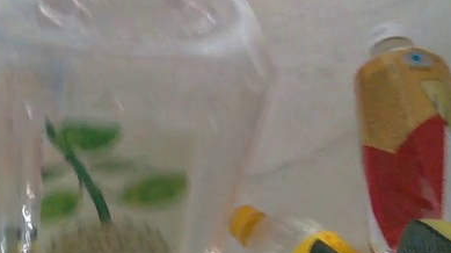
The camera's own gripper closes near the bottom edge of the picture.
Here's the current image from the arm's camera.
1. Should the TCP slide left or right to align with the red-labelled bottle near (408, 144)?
right
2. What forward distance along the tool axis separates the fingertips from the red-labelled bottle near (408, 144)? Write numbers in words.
sixteen centimetres
